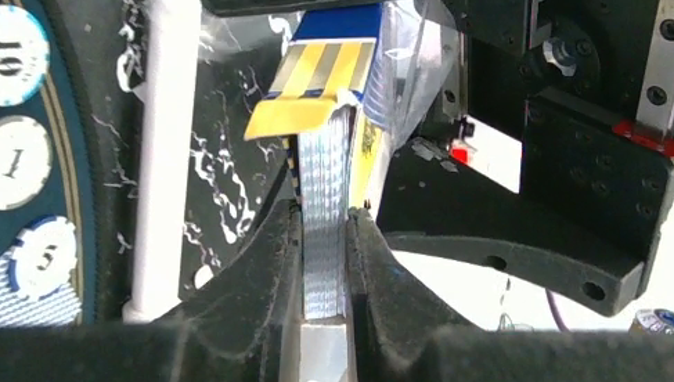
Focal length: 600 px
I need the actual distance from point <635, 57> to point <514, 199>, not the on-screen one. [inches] 2.5 in
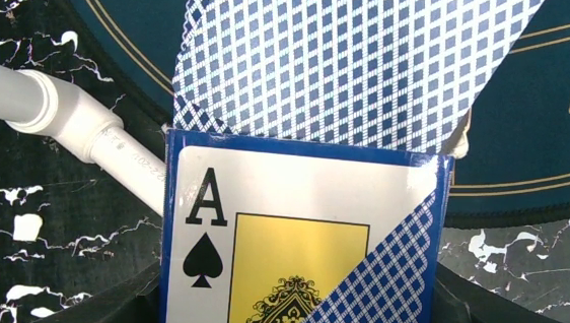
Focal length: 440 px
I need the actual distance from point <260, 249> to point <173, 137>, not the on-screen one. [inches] 1.3 in
